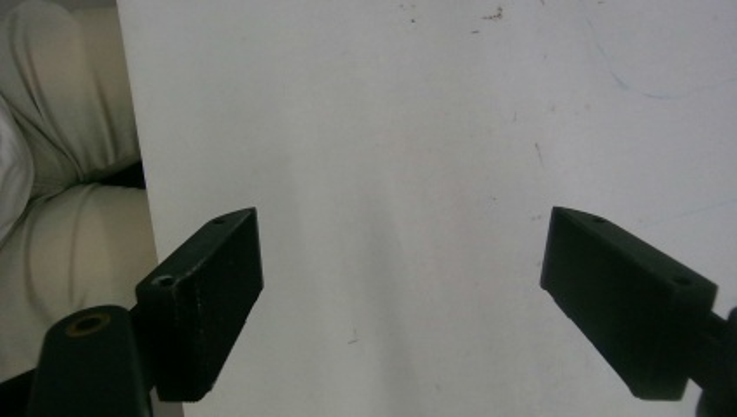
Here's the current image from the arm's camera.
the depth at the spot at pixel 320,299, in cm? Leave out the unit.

21.5

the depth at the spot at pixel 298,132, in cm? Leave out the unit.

23.2

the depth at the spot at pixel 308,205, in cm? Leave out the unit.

22.4

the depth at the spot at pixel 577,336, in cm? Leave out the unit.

21.1

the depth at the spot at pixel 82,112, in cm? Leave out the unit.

37.7

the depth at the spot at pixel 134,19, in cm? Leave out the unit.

24.7

